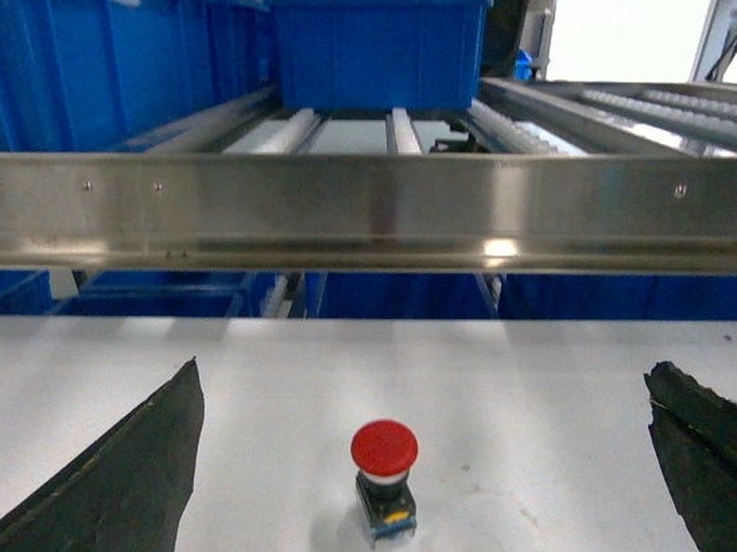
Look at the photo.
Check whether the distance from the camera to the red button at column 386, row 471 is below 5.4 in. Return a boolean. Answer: False
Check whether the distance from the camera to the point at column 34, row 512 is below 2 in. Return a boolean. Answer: False
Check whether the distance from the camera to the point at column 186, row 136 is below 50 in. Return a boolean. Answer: True
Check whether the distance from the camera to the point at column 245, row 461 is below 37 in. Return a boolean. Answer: True
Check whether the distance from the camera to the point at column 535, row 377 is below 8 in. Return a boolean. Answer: False
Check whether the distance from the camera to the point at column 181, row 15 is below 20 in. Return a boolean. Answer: False
